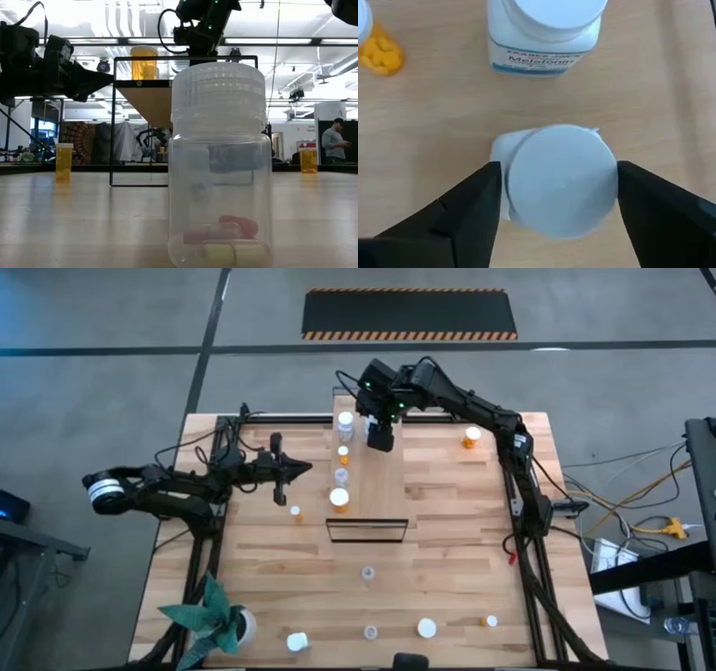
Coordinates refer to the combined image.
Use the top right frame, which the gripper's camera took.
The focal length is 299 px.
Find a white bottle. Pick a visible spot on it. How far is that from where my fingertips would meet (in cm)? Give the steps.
Where the fingertips would meet: at (566, 181), depth ≈ 10.9 cm
White bottle: at (559, 182), depth ≈ 9.9 cm
Ahead = object depth - fingertip depth = 9.9 - 10.9 = -1.0 cm
Right of the fingertips ≈ -0.3 cm
Down from the fingertips ≈ -0.1 cm
Distance = √(ahead² + right² + down²) = √((-1.0)² + (-0.3)² + (-0.1)²) = 1.0 cm
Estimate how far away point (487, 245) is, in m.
0.086
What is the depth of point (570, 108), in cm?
19.0
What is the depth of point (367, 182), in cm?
16.8
